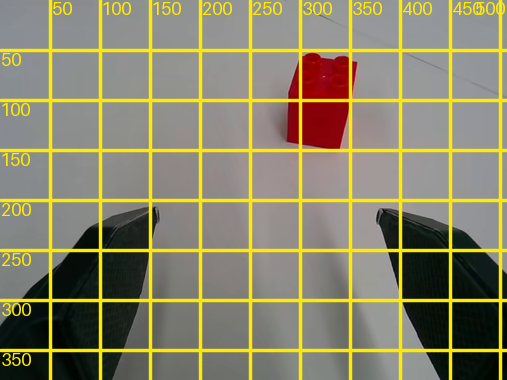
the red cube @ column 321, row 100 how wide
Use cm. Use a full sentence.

The breadth of the red cube @ column 321, row 100 is about 3.0 cm.

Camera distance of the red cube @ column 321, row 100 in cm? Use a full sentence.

Looking through the camera, the red cube @ column 321, row 100 is about 15.4 cm away.

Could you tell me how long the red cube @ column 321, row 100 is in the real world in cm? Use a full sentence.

At its longest, the red cube @ column 321, row 100 measures roughly 4.7 cm.

